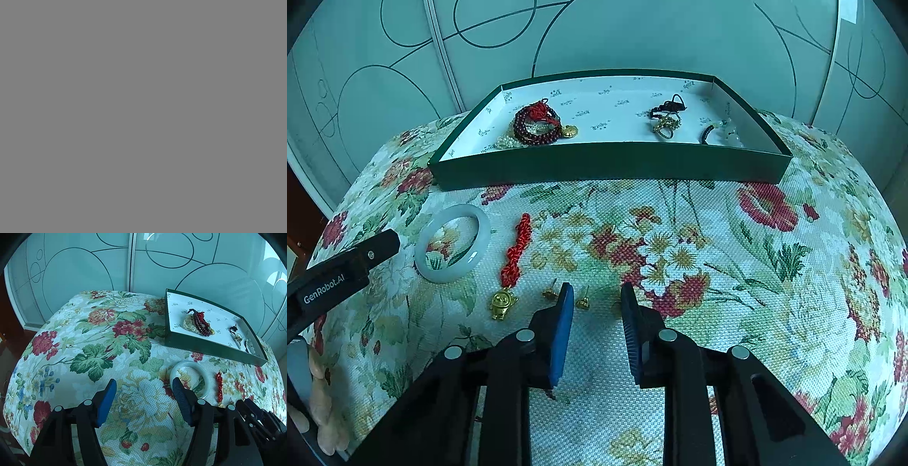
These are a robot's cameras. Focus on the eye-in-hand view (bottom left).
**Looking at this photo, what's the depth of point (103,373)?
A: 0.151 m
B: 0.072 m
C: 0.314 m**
A

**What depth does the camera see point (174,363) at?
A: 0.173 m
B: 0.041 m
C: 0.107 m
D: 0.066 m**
A

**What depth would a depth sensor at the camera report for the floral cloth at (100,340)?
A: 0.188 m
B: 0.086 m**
A

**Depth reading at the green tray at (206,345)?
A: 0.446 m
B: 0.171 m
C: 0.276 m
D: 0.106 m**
B

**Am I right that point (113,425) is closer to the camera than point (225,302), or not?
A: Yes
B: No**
A

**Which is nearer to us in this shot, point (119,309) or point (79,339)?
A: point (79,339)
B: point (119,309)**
A

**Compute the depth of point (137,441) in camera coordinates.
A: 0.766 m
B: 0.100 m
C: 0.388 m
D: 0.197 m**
B

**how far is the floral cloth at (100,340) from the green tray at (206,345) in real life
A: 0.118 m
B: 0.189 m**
B

